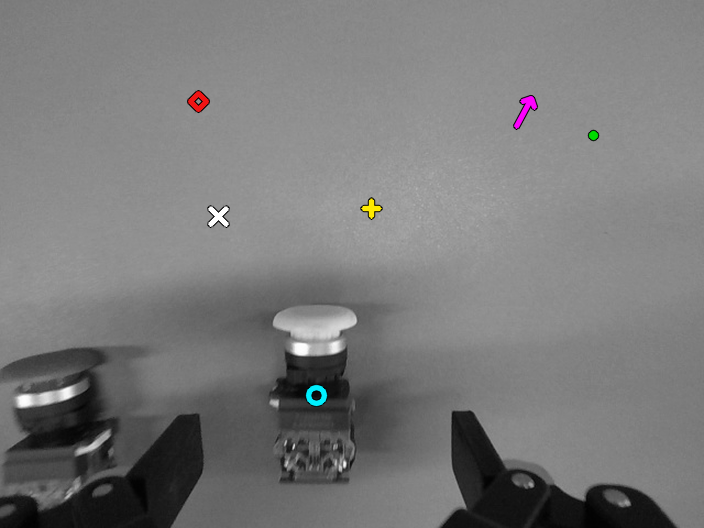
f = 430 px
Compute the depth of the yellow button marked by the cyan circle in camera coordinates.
199 mm.
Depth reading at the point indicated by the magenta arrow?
217 mm.
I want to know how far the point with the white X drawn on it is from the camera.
217 mm.
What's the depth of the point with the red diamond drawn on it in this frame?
214 mm.
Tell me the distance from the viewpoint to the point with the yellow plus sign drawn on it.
218 mm.
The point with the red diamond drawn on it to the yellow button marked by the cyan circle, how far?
157 mm.
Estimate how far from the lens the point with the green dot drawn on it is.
219 mm.
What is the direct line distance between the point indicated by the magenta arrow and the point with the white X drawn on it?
172 mm.
